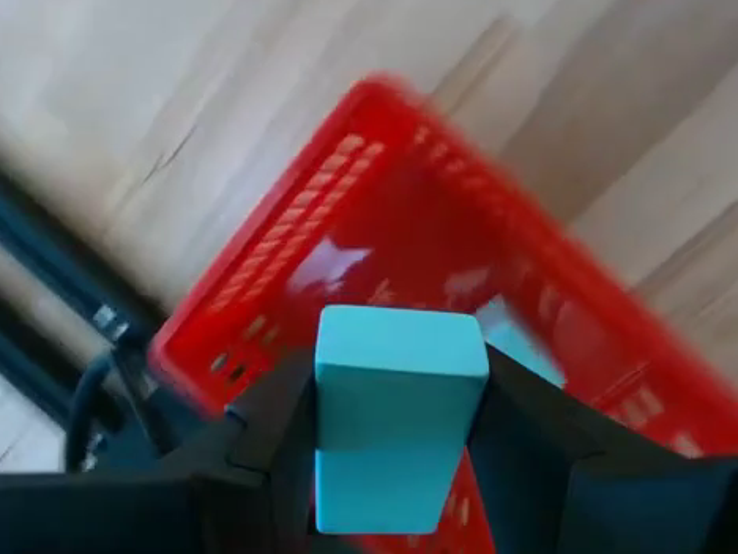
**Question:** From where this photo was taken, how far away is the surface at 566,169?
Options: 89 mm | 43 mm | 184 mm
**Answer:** 184 mm

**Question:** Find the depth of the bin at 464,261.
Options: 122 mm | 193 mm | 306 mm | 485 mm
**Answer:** 193 mm

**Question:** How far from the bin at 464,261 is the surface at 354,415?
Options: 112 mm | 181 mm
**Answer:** 112 mm

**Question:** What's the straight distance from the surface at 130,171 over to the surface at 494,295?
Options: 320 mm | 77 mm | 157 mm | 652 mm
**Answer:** 157 mm

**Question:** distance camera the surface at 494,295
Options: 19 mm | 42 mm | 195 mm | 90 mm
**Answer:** 195 mm

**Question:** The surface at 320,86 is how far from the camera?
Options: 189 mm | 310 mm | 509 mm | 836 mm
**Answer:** 189 mm

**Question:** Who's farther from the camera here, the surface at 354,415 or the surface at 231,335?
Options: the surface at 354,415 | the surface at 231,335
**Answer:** the surface at 231,335

